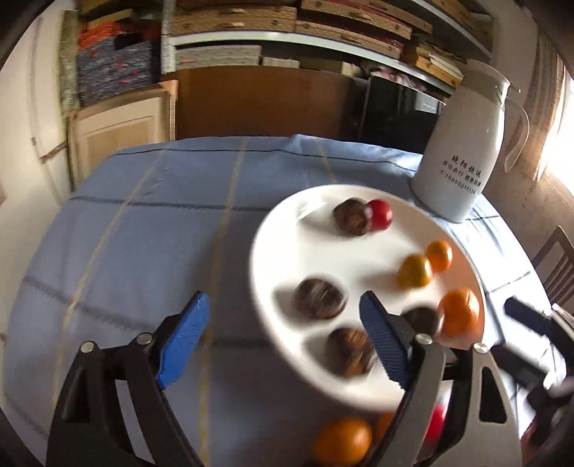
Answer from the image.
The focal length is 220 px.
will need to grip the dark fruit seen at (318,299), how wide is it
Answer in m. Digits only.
0.038
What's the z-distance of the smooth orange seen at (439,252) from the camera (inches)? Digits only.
7.9
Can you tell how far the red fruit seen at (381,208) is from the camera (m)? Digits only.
0.237
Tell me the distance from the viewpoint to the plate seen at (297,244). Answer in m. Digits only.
0.222
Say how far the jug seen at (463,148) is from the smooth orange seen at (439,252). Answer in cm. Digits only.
19.7
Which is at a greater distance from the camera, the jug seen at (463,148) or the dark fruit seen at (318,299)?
jug
